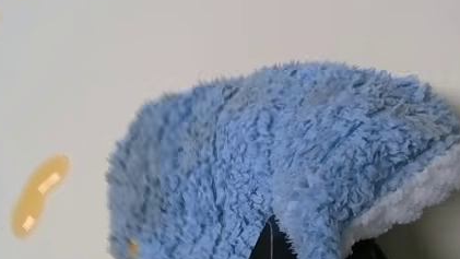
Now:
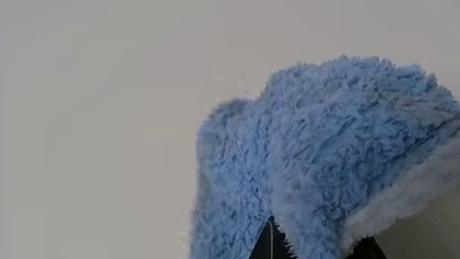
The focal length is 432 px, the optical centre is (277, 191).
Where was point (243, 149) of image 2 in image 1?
moved
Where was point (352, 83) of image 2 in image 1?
moved
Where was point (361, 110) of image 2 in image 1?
moved
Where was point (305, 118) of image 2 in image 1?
moved
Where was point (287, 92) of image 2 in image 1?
moved
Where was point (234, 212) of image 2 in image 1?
moved
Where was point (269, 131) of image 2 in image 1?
moved
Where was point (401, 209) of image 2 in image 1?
moved
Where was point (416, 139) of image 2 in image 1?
moved
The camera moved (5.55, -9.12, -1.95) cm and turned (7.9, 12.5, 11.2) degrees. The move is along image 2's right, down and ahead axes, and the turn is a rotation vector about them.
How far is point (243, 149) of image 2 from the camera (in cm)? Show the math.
Same point in image 1: it moved, so can't triangulate
Estimated depth ~ 11.6 cm
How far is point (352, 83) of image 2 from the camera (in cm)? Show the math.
Same point in image 1: it moved, so can't triangulate
Estimated depth ~ 10.5 cm
